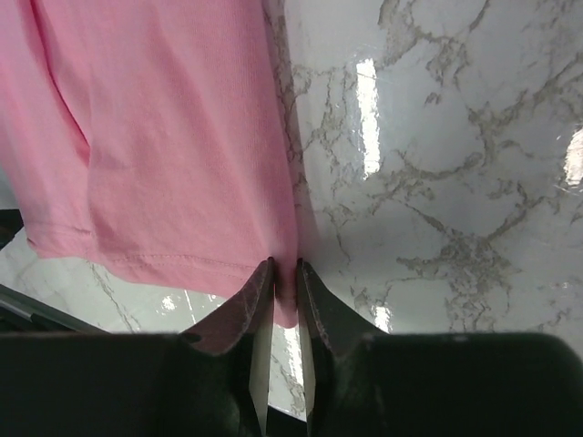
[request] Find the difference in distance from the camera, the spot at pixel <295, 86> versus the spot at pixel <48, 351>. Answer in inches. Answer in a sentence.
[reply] My estimate is 3.5 in.
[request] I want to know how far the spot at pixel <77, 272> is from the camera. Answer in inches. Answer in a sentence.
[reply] It's 11.1 in away.
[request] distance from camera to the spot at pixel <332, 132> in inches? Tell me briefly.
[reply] Estimated at 4.8 in.
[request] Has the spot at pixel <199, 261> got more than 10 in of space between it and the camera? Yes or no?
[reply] No
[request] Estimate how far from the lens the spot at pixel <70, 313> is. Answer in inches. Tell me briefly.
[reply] 12.9 in or so.
